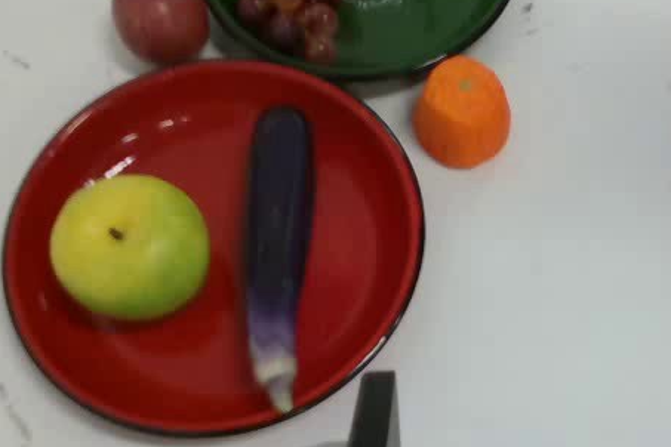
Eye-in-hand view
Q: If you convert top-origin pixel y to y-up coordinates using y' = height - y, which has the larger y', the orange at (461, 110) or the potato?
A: the potato
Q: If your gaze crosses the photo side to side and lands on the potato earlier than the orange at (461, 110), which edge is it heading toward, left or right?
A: right
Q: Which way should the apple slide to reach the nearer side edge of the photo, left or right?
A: left
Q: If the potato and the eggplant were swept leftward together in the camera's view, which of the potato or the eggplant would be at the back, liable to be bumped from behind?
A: the eggplant
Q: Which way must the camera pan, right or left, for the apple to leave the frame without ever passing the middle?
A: right
